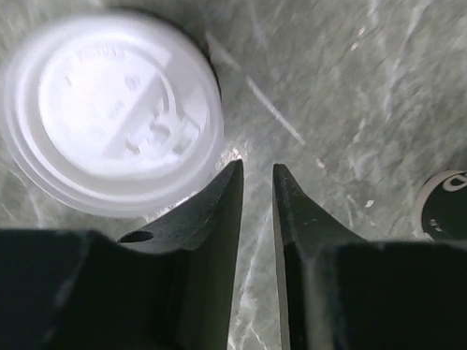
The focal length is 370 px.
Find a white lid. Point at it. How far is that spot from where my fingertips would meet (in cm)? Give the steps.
Where the fingertips would meet: pixel (257, 171), depth ≈ 14.9 cm
White lid: pixel (109, 104), depth ≈ 16.4 cm
Ahead = object depth - fingertip depth = 16.4 - 14.9 = 1.5 cm
Right of the fingertips ≈ -6.7 cm
Down from the fingertips ≈ -2.8 cm
Total distance = √(ahead² + right² + down²) = √(1.5² + (-6.7)² + (-2.8)²) = 7.4 cm
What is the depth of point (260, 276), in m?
0.277
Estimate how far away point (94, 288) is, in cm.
3.3
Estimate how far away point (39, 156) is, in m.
0.169
